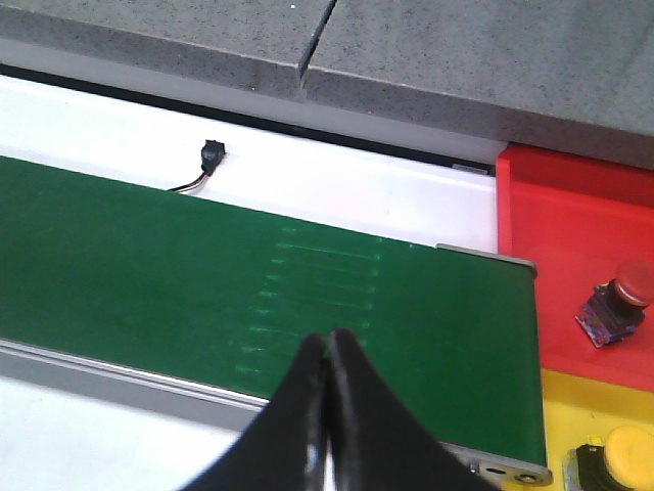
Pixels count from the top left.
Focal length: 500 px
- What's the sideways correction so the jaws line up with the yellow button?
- right: 180 millimeters
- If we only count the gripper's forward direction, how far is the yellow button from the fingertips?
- ~144 millimeters
